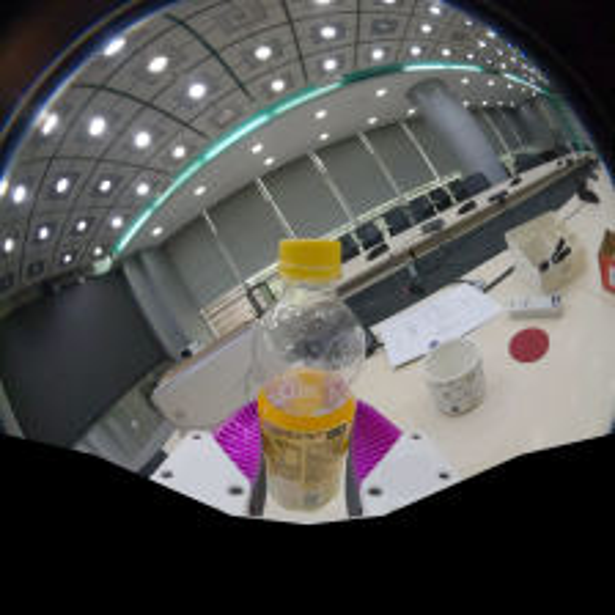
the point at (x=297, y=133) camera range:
3.44 metres
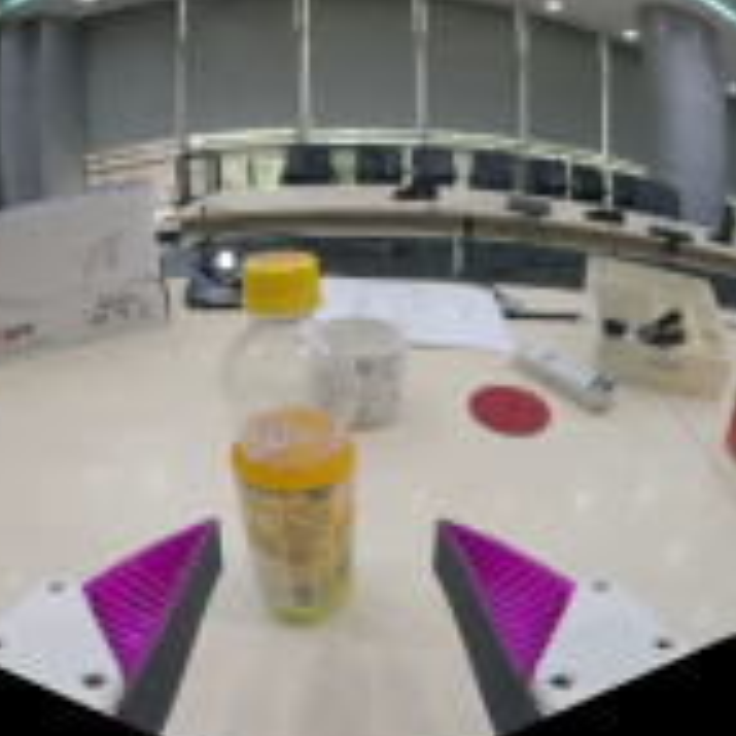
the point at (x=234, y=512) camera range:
0.33 metres
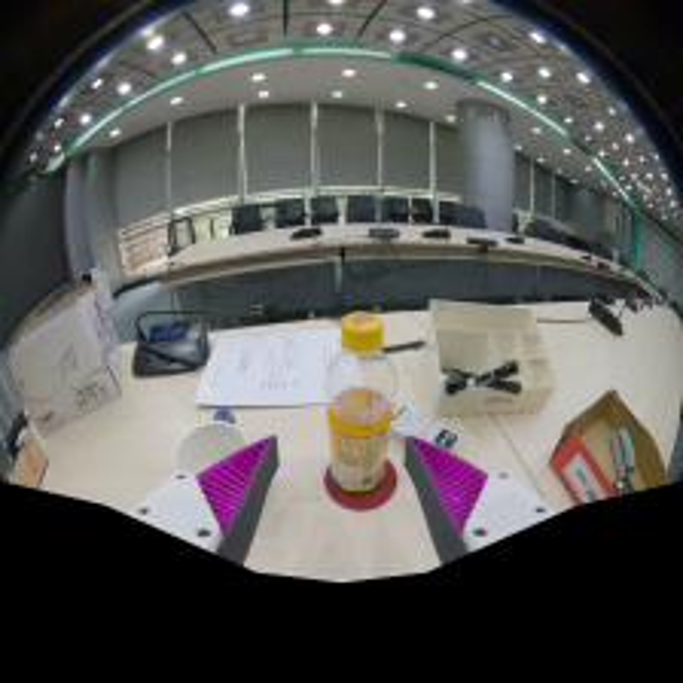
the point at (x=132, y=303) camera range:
3.16 metres
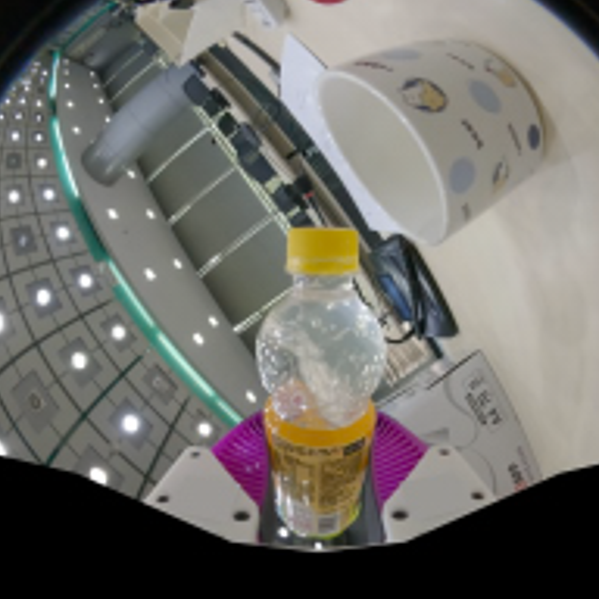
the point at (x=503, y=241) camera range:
0.16 metres
